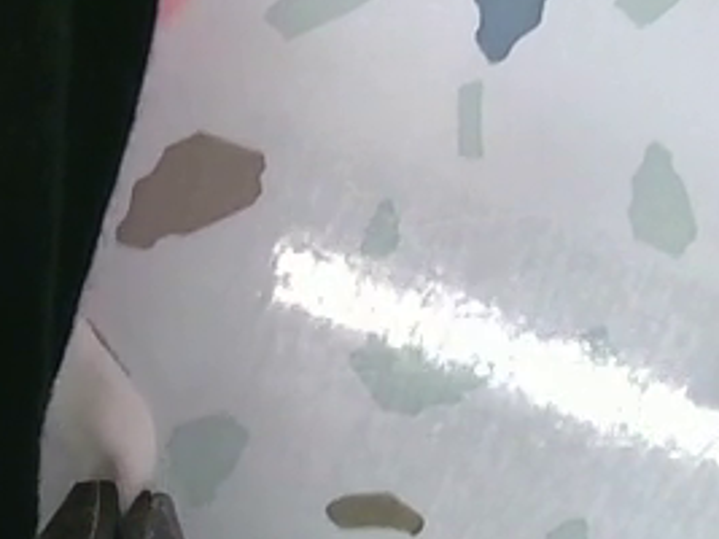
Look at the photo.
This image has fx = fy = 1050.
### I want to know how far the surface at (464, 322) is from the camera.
About 6.0 in

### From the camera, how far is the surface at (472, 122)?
About 6.0 in

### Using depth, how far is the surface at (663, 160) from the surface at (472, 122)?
About 1.1 in

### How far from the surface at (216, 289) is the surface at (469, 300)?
About 1.4 in

